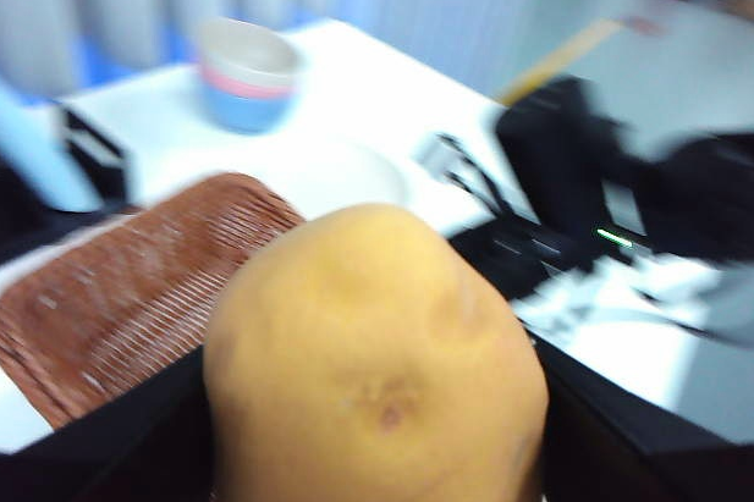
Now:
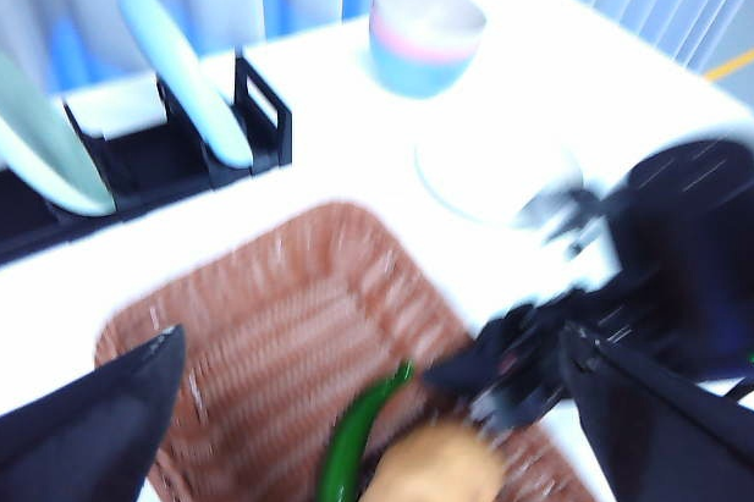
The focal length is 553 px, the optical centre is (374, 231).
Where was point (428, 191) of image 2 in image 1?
hidden
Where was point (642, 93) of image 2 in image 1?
[442, 114]
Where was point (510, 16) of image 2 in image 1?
[321, 55]
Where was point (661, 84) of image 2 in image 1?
[455, 105]
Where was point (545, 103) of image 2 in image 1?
[365, 128]
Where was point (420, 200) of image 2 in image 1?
hidden
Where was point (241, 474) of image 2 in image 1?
on the gripper
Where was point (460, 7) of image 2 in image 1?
[276, 49]
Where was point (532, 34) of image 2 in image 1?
[343, 70]
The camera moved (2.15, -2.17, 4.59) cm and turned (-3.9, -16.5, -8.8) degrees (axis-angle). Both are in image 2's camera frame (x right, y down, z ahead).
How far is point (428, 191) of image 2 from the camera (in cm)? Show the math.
In image 1: hidden, so can't triangulate
Estimated depth: about 64.6 cm
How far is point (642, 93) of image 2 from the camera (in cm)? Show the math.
In image 1: (442, 114)
Lens distortion: small
With the camera's turn undone = (442, 114) rotated by (3.9, 16.5, 8.8) degrees = (640, 88)
Parallax in y = 88 - 93 = -5 px, too small to triangulate
Estimated depth: about 85.1 cm
